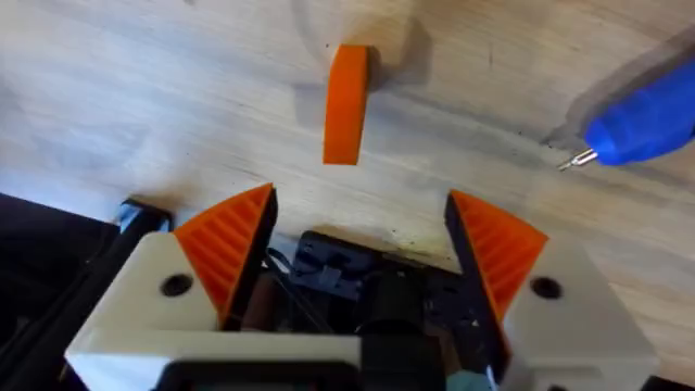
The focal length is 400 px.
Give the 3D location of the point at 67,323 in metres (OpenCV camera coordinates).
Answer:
(-0.208, 0.098, 0.291)

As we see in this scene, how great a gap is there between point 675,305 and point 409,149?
0.32 m

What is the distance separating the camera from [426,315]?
1.344 ft

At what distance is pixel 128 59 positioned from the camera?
0.944 ft

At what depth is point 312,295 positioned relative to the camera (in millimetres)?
410

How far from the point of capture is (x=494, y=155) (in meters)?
0.31

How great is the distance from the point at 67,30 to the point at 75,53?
16mm

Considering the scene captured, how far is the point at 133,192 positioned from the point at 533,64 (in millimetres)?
350

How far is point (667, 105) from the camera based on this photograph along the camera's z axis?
23.4 cm

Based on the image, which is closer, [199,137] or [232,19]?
[232,19]

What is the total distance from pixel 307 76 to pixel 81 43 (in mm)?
163

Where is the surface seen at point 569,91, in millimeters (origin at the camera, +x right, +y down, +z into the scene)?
(149, -67, 272)

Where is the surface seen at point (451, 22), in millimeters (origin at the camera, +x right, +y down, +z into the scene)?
(63, -107, 253)

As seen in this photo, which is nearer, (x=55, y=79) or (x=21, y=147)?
(x=55, y=79)

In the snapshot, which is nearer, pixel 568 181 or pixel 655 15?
pixel 655 15

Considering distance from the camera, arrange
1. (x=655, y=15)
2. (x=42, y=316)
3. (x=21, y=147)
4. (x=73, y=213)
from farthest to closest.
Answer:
1. (x=73, y=213)
2. (x=21, y=147)
3. (x=42, y=316)
4. (x=655, y=15)

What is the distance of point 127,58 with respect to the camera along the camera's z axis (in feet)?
0.94

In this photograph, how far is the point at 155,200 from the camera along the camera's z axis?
0.37 m

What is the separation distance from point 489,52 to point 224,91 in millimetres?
189

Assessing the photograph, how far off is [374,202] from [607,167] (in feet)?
0.60

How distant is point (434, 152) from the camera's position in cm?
31.1

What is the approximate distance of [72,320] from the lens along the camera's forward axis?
0.962 ft

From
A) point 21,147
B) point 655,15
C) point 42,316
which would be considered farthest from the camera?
point 21,147
